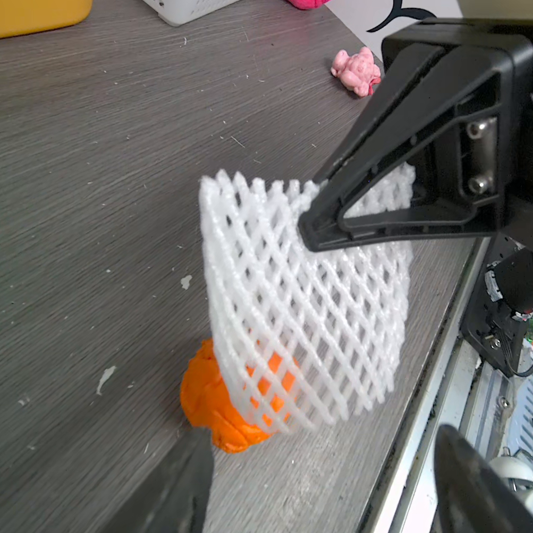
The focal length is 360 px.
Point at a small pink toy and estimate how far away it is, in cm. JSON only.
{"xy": [356, 69], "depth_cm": 48.8}
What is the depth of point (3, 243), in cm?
21.5
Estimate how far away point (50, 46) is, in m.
0.304
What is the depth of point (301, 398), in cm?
13.5
